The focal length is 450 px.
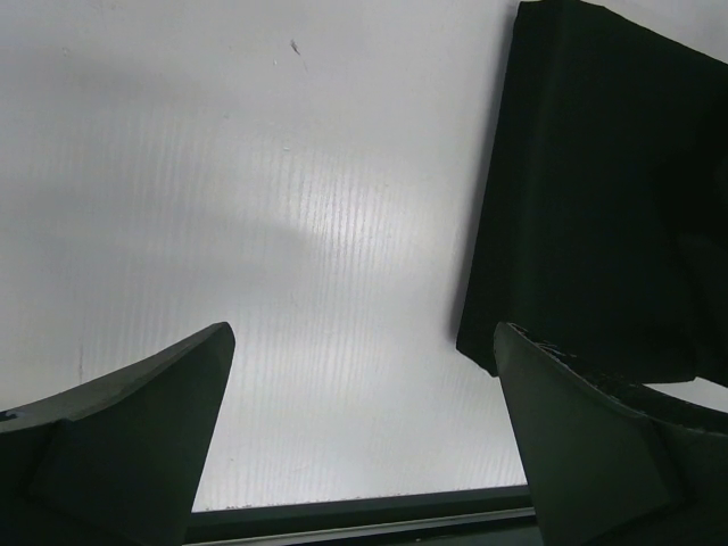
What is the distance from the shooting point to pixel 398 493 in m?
0.311

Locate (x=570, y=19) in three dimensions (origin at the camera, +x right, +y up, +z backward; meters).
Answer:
(0.109, 0.139, -0.236)

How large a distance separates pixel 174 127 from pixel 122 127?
0.076ft

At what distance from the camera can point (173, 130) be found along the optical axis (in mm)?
216

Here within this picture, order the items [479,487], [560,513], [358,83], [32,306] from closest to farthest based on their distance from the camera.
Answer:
[560,513] → [32,306] → [358,83] → [479,487]

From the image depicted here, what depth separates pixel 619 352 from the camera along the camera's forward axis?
30.6cm

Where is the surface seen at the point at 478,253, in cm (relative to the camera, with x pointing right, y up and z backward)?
(6.9, 1.7, -27.4)

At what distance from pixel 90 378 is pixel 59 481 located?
0.186 meters

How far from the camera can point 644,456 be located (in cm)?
6.9

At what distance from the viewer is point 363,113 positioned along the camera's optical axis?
246 millimetres

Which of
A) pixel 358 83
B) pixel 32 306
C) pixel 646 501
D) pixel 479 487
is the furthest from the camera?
pixel 479 487

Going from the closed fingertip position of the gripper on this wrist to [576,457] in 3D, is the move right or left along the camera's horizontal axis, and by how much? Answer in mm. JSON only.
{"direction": "right", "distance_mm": 45}

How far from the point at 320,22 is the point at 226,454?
0.802 ft

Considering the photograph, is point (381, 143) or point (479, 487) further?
point (479, 487)

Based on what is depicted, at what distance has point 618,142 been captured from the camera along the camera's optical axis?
0.886ft

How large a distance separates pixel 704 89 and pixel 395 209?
21.6 centimetres

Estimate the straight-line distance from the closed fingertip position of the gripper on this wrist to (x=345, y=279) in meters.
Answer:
0.116

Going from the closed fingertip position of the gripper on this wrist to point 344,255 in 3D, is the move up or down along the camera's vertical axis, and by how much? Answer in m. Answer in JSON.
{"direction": "up", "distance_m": 0.032}

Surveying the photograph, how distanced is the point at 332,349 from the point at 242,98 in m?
0.147

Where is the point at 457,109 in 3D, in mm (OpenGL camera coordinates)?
(55, 102, -265)

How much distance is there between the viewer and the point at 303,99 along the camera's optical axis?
0.234 m

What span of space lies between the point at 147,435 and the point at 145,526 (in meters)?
0.019

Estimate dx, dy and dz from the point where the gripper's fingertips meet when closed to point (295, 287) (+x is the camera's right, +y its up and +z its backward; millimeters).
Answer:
(-38, 13, -104)

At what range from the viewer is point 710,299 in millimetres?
333

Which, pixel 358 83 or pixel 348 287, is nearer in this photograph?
pixel 358 83

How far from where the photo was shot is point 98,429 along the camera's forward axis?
76mm

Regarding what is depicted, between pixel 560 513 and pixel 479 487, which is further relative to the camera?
pixel 479 487
